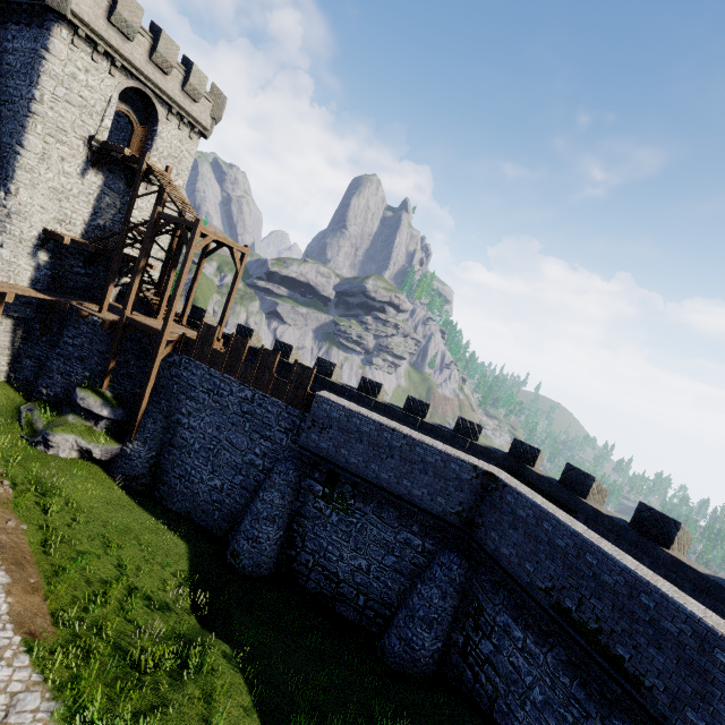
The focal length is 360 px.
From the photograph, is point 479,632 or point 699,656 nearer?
point 699,656

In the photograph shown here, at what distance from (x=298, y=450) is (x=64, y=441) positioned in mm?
11899

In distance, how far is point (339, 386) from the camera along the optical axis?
2058 cm

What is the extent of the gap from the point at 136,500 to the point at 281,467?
7913 millimetres

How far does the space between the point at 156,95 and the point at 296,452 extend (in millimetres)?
24767

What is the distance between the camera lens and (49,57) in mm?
18578

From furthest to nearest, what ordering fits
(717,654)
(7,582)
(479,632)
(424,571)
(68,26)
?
(68,26), (424,571), (479,632), (7,582), (717,654)

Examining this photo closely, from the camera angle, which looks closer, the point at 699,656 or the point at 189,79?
the point at 699,656

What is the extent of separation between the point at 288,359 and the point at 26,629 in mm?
15002

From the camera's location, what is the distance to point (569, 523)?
11336 mm

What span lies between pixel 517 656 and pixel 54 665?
1323cm

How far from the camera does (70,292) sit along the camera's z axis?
2295 centimetres

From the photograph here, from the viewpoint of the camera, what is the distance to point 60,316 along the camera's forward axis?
21156 mm

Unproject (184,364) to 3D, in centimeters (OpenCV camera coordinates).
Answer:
(-970, 9, 1970)

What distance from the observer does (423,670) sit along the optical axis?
1359cm

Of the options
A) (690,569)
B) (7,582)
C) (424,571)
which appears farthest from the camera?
(424,571)

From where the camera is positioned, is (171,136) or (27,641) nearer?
(27,641)

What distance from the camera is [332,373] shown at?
21016mm

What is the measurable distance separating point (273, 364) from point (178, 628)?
10.7 metres

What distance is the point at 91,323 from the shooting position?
67.4ft

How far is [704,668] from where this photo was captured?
8016 millimetres

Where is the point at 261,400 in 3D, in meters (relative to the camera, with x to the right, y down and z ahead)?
(-5.07, 1.90, 18.12)

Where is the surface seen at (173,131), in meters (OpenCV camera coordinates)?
(-13.30, -16.26, 25.56)
